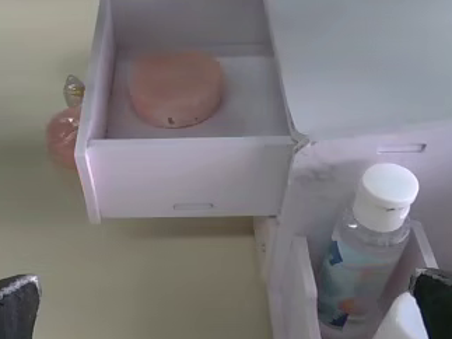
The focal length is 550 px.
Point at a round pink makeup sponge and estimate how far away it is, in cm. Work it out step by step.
Pixel: (177, 90)
Opposite edges: (129, 90), (223, 90)
Apparent size = 223 - 129 = 94 px
Physical size ~ 5.1 cm
Depth = focal length * physical size / apparent size = 550 * 5.1 / 94 = 29.8 cm
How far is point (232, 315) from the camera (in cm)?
31.3
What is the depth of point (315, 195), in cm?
25.0
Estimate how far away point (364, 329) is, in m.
0.286
